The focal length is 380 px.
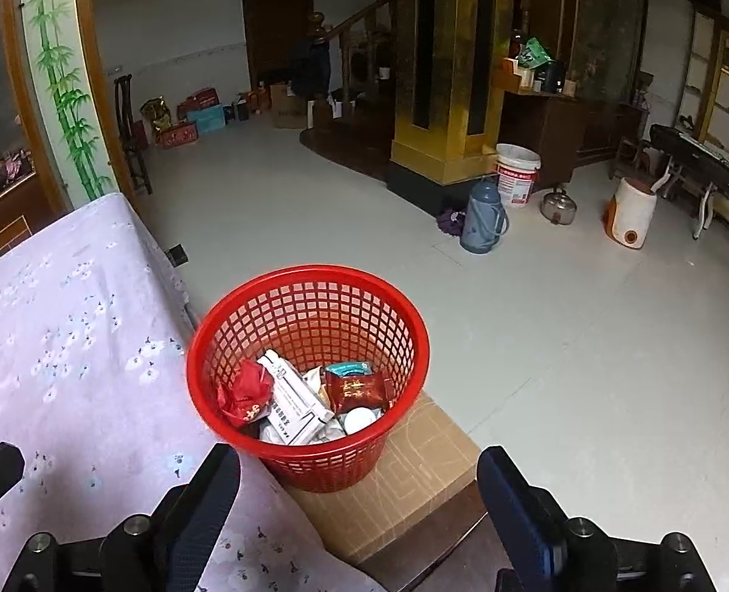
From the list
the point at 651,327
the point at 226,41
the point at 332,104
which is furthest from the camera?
the point at 226,41

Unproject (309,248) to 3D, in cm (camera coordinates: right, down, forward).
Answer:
(-26.8, -23.6, 182.7)

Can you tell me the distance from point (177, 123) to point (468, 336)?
406.9 centimetres

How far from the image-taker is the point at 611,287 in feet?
5.38

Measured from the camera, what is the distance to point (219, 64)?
12.315 feet

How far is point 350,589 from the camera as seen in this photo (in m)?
0.24

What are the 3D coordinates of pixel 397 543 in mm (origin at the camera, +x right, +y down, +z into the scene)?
(48, 342, 438)

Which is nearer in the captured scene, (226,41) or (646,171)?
(646,171)

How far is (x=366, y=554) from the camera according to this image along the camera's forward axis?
13.39 inches

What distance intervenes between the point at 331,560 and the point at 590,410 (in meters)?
1.25

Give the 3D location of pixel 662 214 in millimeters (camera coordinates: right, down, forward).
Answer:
(2608, -838, 2472)

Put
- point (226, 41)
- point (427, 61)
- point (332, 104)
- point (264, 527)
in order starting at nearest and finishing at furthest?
point (264, 527) < point (427, 61) < point (332, 104) < point (226, 41)

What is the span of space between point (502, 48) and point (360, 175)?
129.7 centimetres

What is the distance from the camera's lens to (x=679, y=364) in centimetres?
125.4

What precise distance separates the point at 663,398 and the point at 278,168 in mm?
2776

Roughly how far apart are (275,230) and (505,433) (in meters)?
1.52

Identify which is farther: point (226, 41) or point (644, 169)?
point (226, 41)

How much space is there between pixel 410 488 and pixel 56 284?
608mm

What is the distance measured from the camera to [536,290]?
1.60m

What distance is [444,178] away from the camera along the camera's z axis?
1913 millimetres

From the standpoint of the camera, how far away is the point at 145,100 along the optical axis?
11.330 feet

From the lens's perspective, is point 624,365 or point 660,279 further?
point 660,279

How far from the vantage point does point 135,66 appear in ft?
10.33
